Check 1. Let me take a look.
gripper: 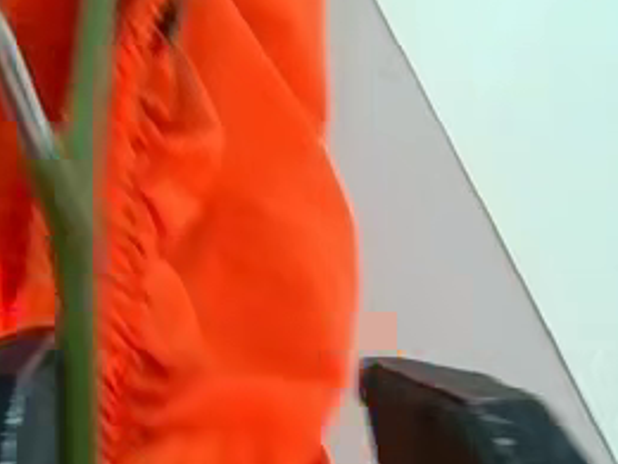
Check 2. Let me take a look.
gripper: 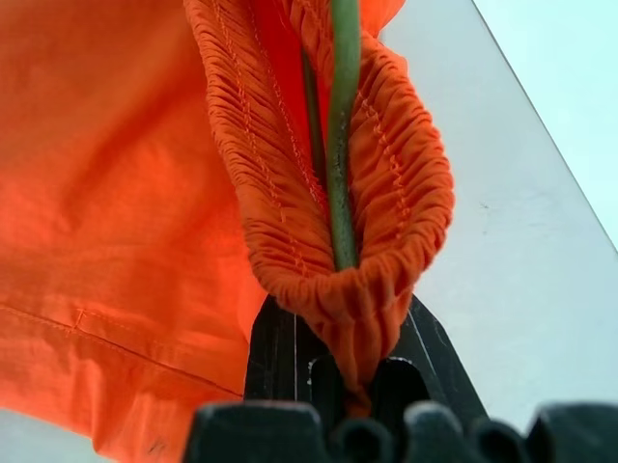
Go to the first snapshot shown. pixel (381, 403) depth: 3.9 inches.
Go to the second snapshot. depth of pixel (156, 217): 6.3 inches.
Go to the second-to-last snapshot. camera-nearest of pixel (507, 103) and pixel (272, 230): Pixel (272, 230).
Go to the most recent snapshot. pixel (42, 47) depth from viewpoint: 6.3 inches.
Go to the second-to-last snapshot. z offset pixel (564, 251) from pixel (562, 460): 10.0 inches.
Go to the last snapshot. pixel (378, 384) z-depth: 2.4 inches.
